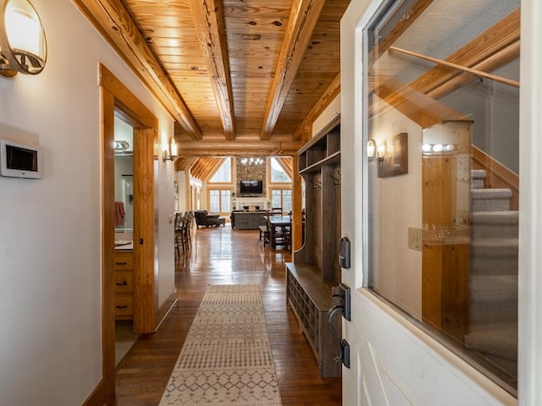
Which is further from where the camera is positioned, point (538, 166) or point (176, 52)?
point (176, 52)

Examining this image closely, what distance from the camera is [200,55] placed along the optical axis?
2400mm

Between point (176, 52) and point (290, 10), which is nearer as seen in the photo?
point (290, 10)

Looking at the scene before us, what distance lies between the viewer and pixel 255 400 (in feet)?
6.46

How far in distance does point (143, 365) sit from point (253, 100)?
2.93 metres

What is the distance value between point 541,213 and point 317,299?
7.18 feet

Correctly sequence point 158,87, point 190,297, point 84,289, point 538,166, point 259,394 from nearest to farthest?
point 538,166 < point 84,289 < point 259,394 < point 158,87 < point 190,297

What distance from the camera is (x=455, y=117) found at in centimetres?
126

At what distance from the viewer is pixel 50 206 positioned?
4.63ft

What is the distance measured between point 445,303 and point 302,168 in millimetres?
3003

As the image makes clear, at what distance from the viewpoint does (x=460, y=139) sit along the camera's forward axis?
121cm

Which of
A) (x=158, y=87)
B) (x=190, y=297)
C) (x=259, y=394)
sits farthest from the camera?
(x=190, y=297)

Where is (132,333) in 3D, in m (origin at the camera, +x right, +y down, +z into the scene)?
(-1.40, 1.32, 2.92)

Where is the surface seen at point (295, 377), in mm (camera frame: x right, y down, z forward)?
(189, 1344, 2252)

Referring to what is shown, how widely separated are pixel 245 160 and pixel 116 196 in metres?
12.8

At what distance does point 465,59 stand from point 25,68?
5.73ft

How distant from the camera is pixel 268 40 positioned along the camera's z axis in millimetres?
2160

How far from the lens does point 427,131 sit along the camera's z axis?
144cm

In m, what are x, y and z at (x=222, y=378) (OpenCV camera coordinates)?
(-0.37, 1.33, 2.19)

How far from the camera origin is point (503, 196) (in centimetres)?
81

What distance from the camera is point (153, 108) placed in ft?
10.0

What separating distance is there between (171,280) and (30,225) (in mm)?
2687

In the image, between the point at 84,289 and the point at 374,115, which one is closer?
the point at 374,115
